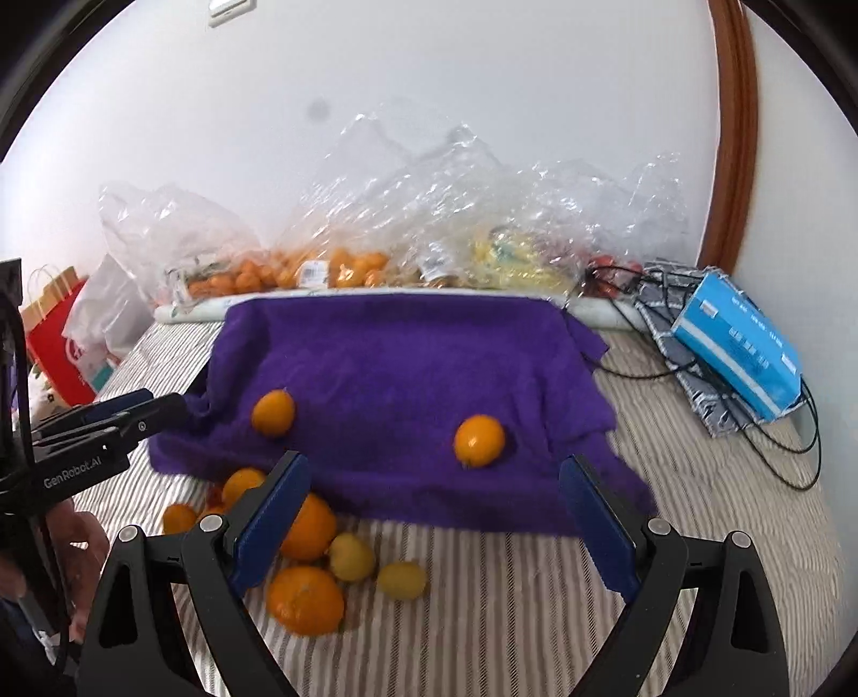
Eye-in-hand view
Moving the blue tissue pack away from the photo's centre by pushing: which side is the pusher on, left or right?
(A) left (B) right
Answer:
A
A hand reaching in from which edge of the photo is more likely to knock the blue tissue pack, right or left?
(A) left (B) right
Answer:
B
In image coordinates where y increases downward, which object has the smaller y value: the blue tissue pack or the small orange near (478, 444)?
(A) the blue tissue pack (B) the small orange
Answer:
A
